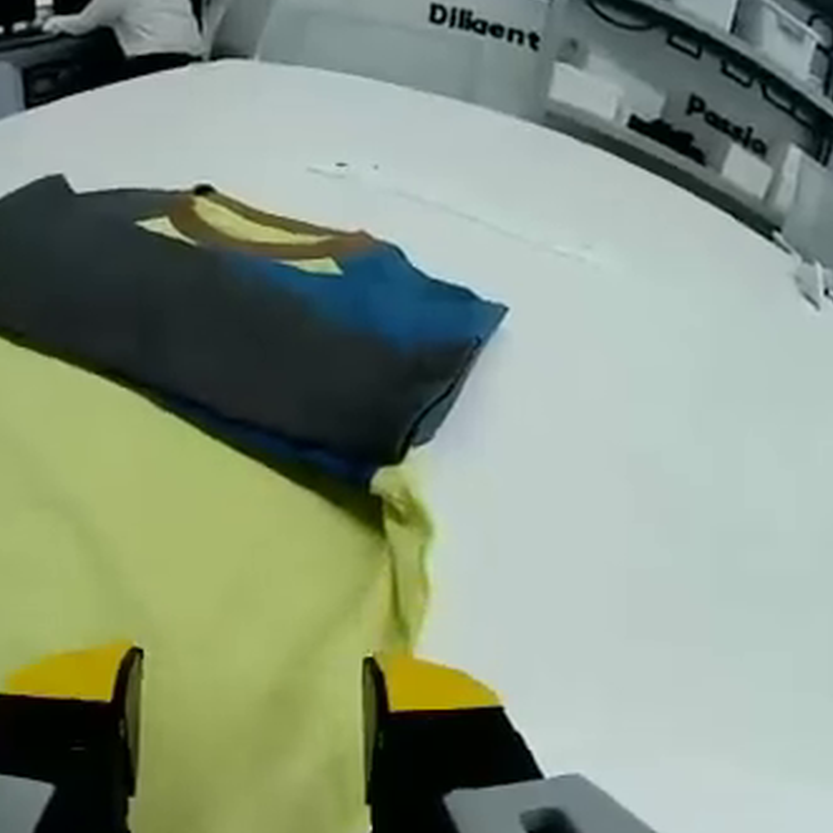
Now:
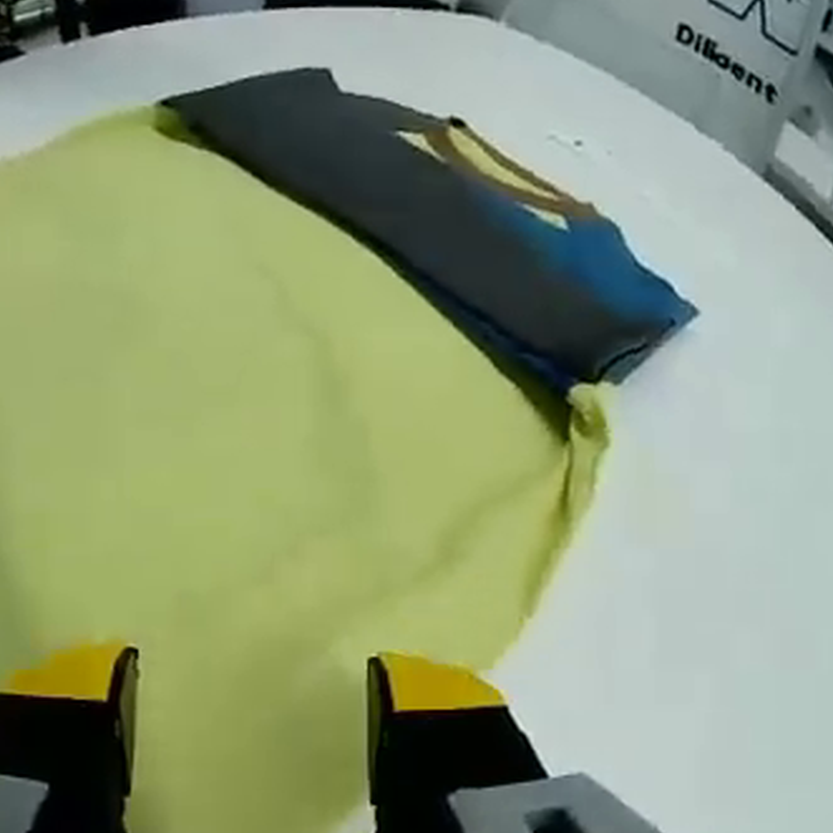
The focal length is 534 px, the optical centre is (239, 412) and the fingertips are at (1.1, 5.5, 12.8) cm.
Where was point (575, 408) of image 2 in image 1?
[383, 499]
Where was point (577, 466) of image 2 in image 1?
[402, 565]
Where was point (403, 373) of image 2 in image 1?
[176, 527]
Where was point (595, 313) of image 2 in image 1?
[385, 364]
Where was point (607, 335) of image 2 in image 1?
[405, 387]
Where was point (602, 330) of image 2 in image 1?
[398, 382]
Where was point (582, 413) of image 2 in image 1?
[393, 503]
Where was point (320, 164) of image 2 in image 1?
[54, 295]
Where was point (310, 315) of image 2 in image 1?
[63, 489]
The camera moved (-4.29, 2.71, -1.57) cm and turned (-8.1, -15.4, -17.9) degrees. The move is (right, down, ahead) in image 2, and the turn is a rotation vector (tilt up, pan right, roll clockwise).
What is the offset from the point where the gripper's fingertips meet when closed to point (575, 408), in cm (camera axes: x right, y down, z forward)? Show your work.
In image 1: (383, 499)
Lens distortion: large, but it has little effect on this depth
Without the rotation = (383, 499) rotated by (8.1, 15.4, 17.9) degrees = (520, 496)
Shift in y = 496 - 408 = 88 px
Pixels from centre = 496 - 412 = 84 px
Depth = (focal length * move down - pixels from centre * move ahead) / shift = (534 * 2.71 - 84 * (-1.57)) / 88 = (1447.14 - (-131.88)) / 88 = 1579.02 / 88 = 17.9 cm
Right of the camera ~ 13.1 cm
Down from the camera ~ -0.1 cm
Offset = (right, down, depth) - fingertips = (13.1, -0.1, 17.9) - (1.1, 5.5, 12.8) = (12.0, -5.6, 5.1) cm
Between the fingers? no
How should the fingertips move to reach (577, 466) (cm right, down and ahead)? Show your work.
In image 1: (402, 565)
Lens distortion: large, but it has little effect on this depth
Without the rotation = (402, 565) rotated by (8.1, 15.4, 17.9) degrees = (514, 568)
Shift in y = 568 - 466 = 102 px
Pixels from centre = 568 - 412 = 156 px
Depth = (focal length * move down - pixels from centre * move ahead) / shift = (534 * 2.71 - 156 * (-1.57)) / 102 = (1447.14 - (-244.92)) / 102 = 1692.06 / 102 = 16.6 cm
Right of the camera ~ 12.3 cm
Down from the camera ~ 2.0 cm
Offset = (right, down, depth) - fingertips = (12.3, 2.0, 16.6) - (1.1, 5.5, 12.8) = (11.2, -3.5, 3.8) cm
Between the fingers? no
